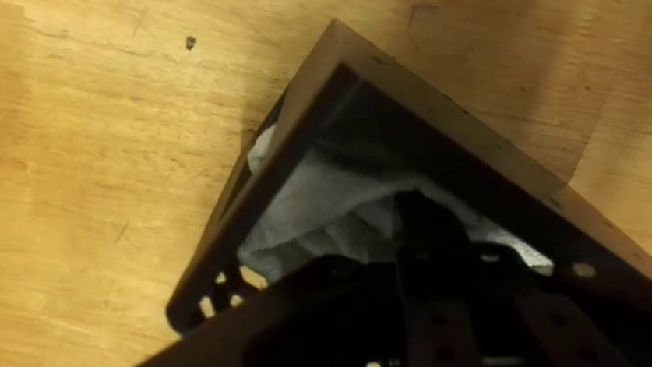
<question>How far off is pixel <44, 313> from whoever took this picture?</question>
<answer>Close to 0.299 metres.</answer>
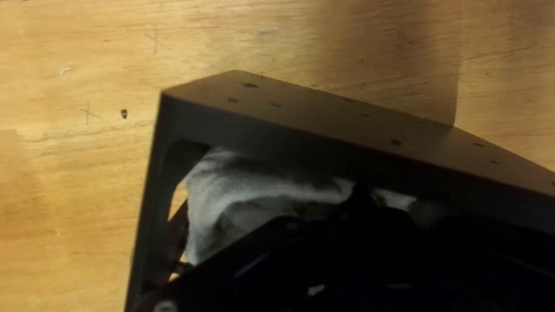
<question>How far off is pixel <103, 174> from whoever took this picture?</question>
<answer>Close to 0.249 metres.</answer>
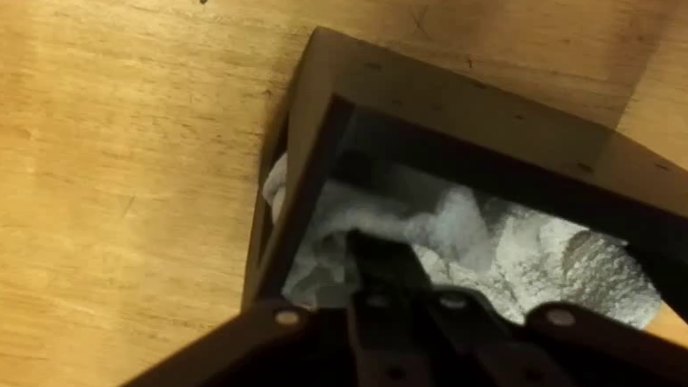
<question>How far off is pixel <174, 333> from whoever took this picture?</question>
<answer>Close to 0.317 metres.</answer>
